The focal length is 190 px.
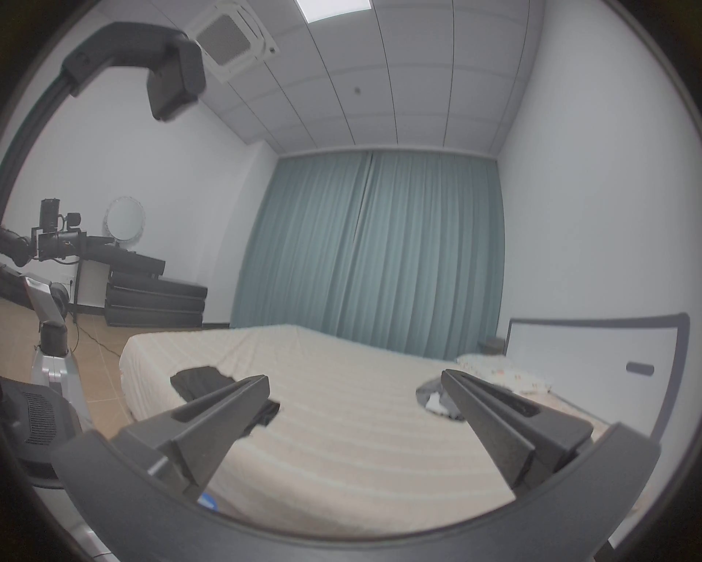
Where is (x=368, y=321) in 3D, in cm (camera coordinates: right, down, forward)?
(19.3, 42.1, 199.4)

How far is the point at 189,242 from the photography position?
6.711 ft

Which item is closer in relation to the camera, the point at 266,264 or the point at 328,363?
the point at 328,363

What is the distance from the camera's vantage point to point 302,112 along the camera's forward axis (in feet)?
6.048

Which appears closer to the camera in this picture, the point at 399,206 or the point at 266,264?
the point at 399,206

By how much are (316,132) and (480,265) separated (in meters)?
2.668

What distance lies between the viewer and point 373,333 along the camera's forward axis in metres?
1.957

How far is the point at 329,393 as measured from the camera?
643 mm

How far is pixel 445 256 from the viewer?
187.2cm

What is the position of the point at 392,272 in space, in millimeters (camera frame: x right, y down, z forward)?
(453, -92, 2010)

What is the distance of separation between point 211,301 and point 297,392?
2.288 m

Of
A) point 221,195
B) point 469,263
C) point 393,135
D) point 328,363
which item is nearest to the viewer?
point 328,363

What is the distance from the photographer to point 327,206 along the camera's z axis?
2.366m

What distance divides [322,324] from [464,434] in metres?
1.805

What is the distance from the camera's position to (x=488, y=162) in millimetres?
1862

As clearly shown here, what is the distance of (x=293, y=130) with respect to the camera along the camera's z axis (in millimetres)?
2173

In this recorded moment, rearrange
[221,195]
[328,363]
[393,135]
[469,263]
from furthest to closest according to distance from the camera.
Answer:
[221,195], [393,135], [469,263], [328,363]

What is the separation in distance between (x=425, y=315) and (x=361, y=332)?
2.265 ft

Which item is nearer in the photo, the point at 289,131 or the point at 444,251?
the point at 444,251

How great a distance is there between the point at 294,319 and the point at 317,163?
2279mm

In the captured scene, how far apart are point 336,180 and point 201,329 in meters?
2.667

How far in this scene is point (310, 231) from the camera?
237.1 cm

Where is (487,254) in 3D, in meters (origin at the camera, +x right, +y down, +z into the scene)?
(1.461, -0.282, 1.746)
